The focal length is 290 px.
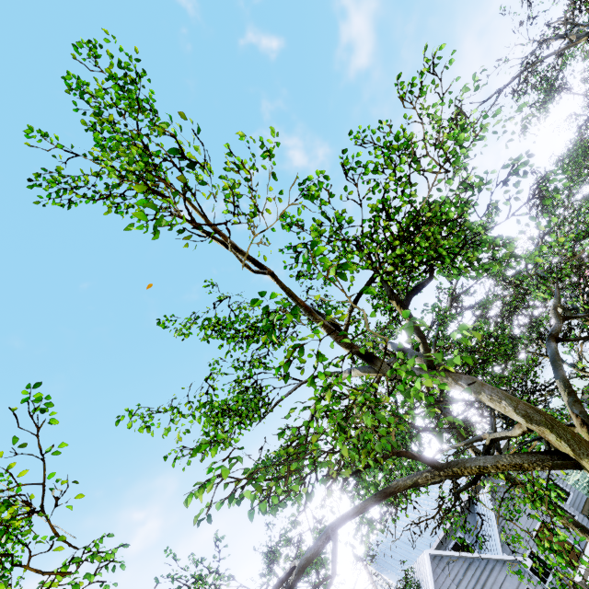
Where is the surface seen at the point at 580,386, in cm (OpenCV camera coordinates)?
(6804, 2180, 7012)

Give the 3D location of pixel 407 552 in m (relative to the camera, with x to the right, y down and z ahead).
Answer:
(8.31, 19.02, 21.70)

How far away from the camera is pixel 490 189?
20.1 feet

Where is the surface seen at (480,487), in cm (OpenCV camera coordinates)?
(1508, 1560, 2383)

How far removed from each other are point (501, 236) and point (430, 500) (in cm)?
2823

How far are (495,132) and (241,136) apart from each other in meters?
4.60

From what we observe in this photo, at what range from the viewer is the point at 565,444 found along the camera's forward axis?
468 centimetres

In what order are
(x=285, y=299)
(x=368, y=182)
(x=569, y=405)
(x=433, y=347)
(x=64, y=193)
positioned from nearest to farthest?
(x=569, y=405) < (x=64, y=193) < (x=368, y=182) < (x=285, y=299) < (x=433, y=347)

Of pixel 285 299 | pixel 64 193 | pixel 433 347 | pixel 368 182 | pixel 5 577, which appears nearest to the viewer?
pixel 64 193

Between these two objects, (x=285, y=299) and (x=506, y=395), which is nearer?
(x=506, y=395)

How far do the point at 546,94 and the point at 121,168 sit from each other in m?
51.5

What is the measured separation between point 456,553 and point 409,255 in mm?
16822

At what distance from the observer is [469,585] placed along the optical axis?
13.9 metres

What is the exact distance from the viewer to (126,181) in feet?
22.8

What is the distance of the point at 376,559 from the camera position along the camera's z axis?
21.3 metres

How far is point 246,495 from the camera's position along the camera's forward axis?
104 inches

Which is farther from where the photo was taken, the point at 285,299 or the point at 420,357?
the point at 285,299

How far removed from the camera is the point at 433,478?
18.5 feet

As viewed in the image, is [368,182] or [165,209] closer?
[165,209]

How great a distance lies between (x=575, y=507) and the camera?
22.4m

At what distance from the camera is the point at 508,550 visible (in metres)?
18.5

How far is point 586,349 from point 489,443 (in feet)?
56.4

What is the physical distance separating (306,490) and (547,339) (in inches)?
274
